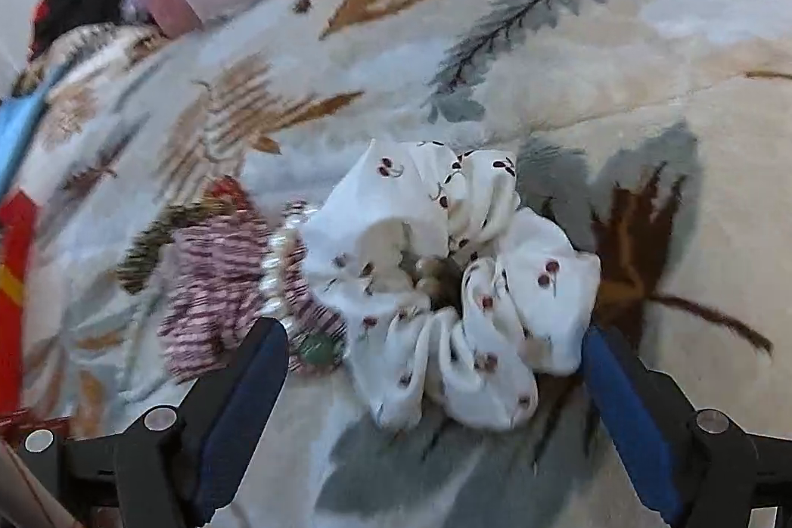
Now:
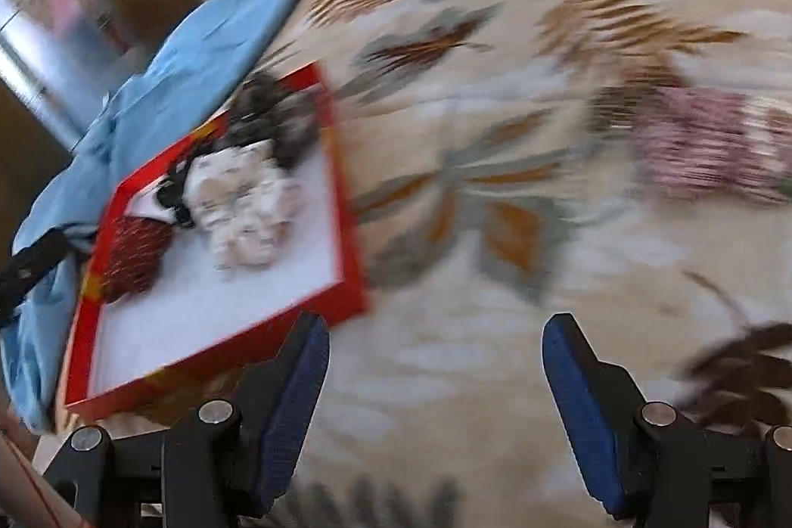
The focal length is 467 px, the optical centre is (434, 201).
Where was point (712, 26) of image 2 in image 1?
[318, 95]
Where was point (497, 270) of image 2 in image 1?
hidden
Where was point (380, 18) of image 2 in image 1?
[80, 138]
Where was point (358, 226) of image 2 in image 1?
[23, 390]
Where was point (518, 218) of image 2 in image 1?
[93, 391]
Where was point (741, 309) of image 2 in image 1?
[247, 524]
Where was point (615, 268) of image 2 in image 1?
hidden
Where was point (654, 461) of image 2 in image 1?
on the gripper
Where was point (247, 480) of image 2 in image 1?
on the gripper
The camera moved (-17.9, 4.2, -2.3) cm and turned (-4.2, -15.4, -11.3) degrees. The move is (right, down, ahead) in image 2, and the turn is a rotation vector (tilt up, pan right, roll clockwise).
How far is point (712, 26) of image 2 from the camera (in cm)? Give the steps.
Same point in image 1: (318, 95)
Lens distortion: too large to triangulate
Depth by eye ≈ 27.2 cm
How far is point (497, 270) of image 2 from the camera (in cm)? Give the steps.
Same point in image 1: hidden, so can't triangulate
Depth by eye ≈ 23.0 cm
